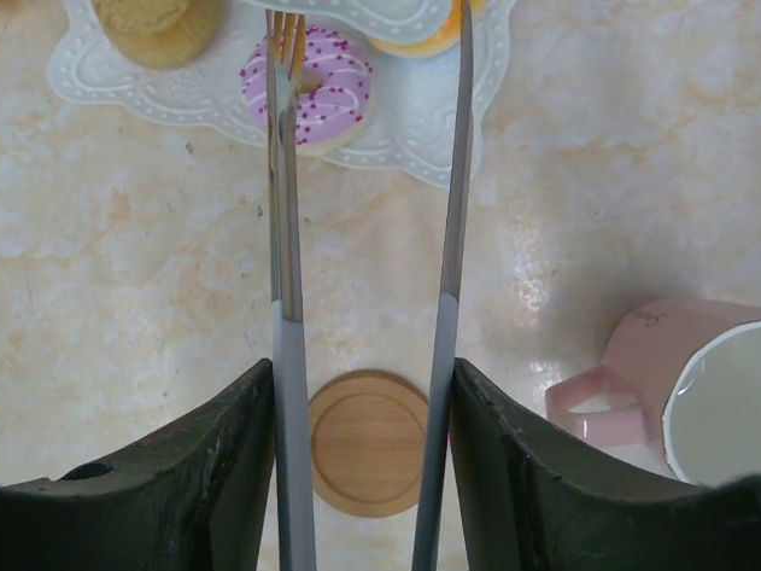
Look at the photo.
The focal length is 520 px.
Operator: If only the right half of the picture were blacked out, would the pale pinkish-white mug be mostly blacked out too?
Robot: yes
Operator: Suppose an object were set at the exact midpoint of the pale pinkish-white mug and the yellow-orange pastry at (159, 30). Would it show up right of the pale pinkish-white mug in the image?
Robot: no
